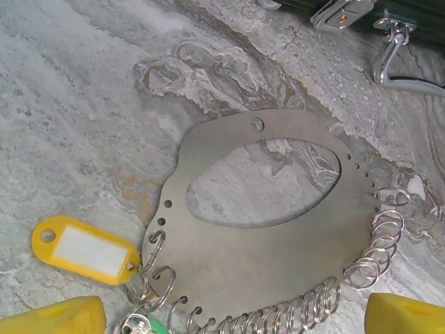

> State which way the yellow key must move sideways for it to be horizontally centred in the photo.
right
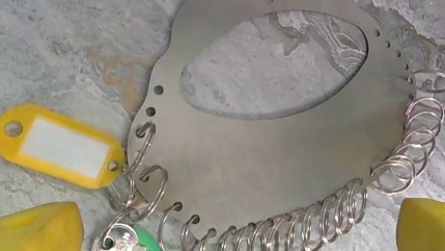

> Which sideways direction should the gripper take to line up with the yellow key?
left
